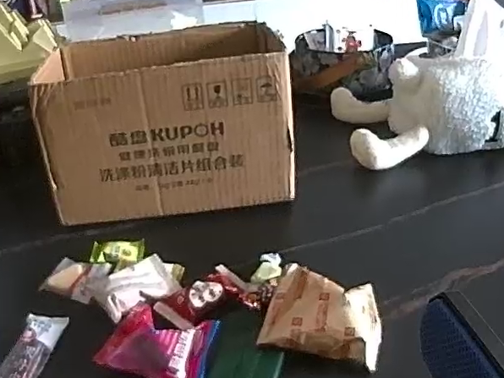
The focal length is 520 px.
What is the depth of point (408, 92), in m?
0.562
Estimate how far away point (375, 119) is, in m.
0.637
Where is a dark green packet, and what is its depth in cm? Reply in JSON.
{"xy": [239, 377], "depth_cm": 31.2}
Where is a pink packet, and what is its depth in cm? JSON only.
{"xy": [157, 347], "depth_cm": 32.3}
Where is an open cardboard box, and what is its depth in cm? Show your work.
Position in the image: (170, 128)
Endpoints: (38, 139), (292, 108)
Span in the image = sqrt((292 - 38)**2 + (139 - 108)**2) = 256 px
Actual span ~ 23.1 cm
Distance = focal length * actual span / span in the image = 520 * 23.1 / 256 = 46.9 cm
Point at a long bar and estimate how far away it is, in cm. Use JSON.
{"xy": [22, 369], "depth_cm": 32.6}
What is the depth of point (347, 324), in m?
0.318
